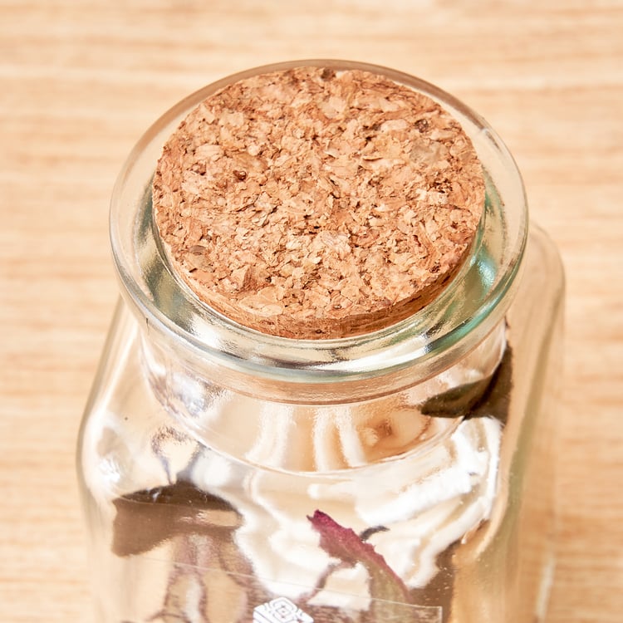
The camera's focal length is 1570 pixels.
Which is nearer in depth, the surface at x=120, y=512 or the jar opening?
The jar opening is in front.

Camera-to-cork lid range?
Roughly 7.8 in from the viewpoint.

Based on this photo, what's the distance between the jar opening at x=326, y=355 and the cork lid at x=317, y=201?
Roughly 0.8 in.

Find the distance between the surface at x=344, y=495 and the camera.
About 8.3 in from the camera.

